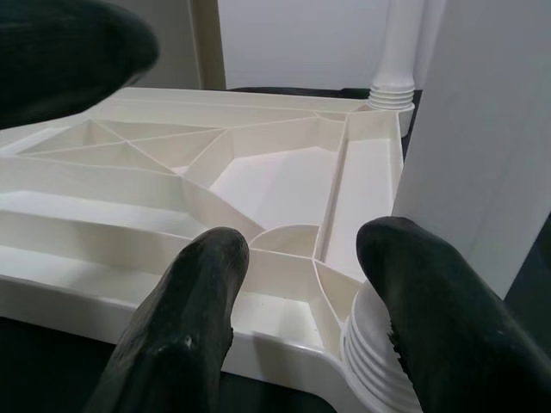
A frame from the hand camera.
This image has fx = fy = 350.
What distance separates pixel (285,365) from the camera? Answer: That's 14.0 cm.
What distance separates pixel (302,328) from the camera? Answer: That's 15.7 cm.
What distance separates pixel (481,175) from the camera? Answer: That's 7.9 cm.
